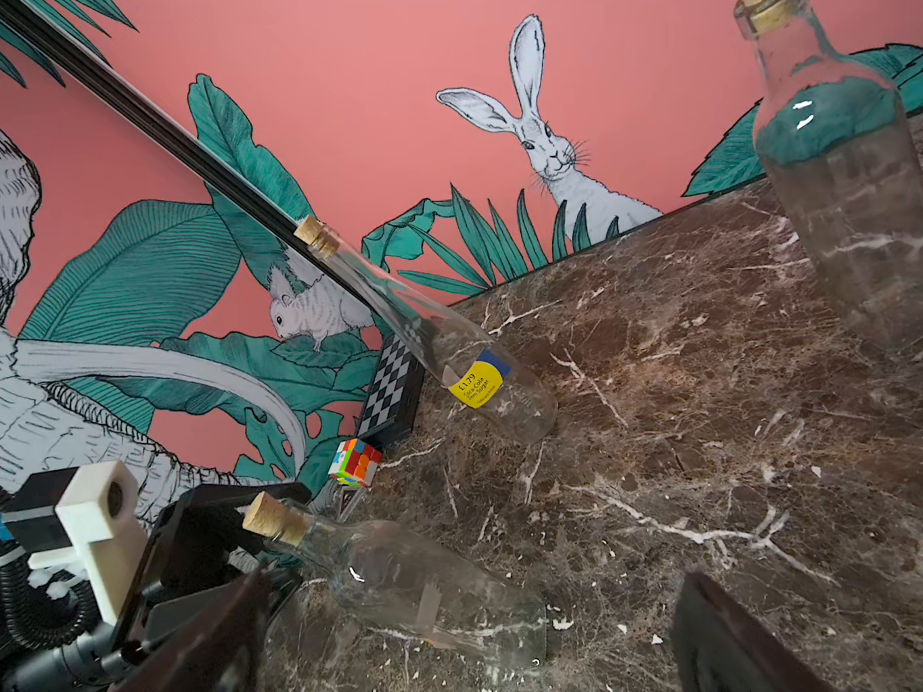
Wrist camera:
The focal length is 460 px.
Gripper frame: the bottle @ (831, 132)'s up/down offset from the tool axis? Round it.

The bottle @ (831, 132) is 3in up.

Are my finger tips less than 10in off from the yellow label @ (475, 388)? (Y/N)

N

Sideways adjustment for the bottle @ (831, 132)? Round it.

7in to the right to line up with the bottle @ (831, 132).

how far do the fingers have to go forward to get to the bottle @ (831, 132)
Round it.

8in ahead.

